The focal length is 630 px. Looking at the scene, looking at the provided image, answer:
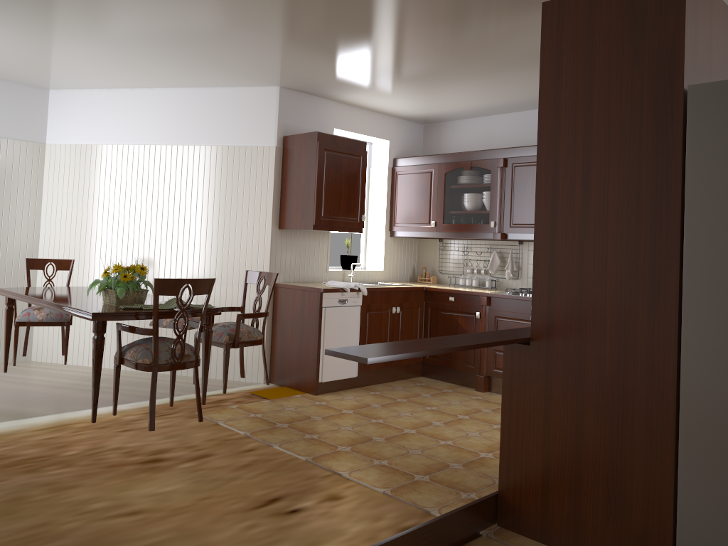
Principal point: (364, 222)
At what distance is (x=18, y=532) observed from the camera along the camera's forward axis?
239 centimetres

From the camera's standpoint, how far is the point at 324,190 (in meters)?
4.98

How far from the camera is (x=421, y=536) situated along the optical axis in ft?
7.52

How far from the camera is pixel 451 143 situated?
247 inches

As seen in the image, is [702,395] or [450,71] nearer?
[702,395]

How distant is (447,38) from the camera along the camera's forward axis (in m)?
3.86

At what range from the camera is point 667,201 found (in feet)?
7.28

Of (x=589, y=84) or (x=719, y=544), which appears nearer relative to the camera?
(x=719, y=544)

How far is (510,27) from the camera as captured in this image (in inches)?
143

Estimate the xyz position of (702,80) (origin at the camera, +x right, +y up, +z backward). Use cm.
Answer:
(127, 53, -235)

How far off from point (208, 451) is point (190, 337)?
1983 millimetres

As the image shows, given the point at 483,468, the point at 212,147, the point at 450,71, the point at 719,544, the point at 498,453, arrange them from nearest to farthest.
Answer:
the point at 719,544
the point at 483,468
the point at 498,453
the point at 450,71
the point at 212,147

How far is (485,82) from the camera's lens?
481 cm

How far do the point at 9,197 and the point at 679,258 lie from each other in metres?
5.34

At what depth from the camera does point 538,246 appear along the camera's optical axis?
2565 millimetres

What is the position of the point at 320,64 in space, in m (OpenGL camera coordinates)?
(-0.31, 1.14, -4.54)

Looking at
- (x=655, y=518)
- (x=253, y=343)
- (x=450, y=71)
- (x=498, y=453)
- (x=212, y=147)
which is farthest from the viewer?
(x=212, y=147)

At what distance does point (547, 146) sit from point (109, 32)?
9.69 ft

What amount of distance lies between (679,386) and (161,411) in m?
3.21

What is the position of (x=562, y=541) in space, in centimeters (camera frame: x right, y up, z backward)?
(76, -122, -242)

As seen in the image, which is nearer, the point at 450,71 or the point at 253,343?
the point at 253,343

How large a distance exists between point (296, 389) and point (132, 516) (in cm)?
238

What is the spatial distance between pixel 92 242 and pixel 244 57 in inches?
91.2
